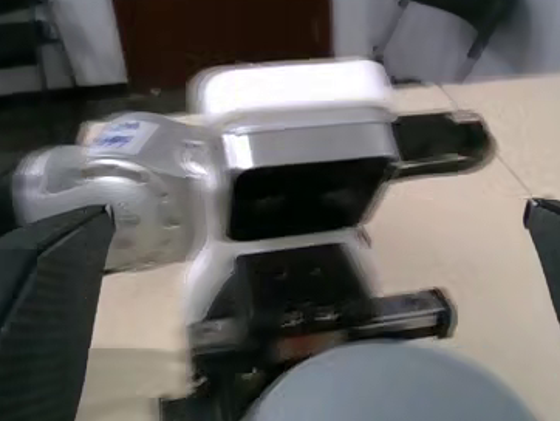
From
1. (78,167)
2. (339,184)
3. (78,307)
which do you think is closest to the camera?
(78,307)

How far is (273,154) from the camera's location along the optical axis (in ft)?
0.478

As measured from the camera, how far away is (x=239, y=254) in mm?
181

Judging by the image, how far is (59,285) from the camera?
0.254ft

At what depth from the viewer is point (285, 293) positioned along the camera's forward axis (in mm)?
174

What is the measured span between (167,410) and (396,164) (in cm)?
9.7

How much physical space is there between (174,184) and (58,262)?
173 millimetres

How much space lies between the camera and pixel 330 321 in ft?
0.555

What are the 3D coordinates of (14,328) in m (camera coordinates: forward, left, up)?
(0.067, 0.029, -0.013)

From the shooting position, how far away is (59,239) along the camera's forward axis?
3.16 inches

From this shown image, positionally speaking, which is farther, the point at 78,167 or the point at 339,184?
the point at 78,167

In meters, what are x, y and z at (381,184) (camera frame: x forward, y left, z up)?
(0.164, -0.027, 0.007)

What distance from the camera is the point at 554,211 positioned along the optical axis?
0.098 metres

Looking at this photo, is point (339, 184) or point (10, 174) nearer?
point (339, 184)

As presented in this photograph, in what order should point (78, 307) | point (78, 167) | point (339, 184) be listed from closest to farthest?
1. point (78, 307)
2. point (339, 184)
3. point (78, 167)

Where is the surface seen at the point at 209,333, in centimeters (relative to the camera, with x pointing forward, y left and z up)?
(17.3, 2.0, -3.4)

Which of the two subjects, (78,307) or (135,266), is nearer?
(78,307)

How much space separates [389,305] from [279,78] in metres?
0.073

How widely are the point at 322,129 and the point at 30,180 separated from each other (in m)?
0.152

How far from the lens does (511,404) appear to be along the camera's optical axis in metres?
0.107

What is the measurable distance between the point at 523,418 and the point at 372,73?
0.302ft

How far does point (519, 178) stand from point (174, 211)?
0.361m

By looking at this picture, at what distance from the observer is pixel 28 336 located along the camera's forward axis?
0.070 m
